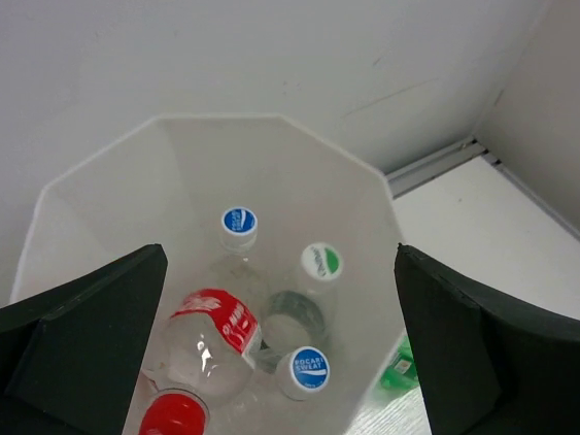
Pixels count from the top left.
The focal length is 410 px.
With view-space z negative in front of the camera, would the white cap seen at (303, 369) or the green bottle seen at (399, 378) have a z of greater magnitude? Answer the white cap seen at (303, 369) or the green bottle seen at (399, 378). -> The green bottle
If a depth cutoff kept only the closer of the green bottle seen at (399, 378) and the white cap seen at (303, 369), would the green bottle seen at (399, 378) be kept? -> No
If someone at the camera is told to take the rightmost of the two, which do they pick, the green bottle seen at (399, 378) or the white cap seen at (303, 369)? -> The green bottle
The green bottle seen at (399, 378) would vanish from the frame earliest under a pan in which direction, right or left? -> Left
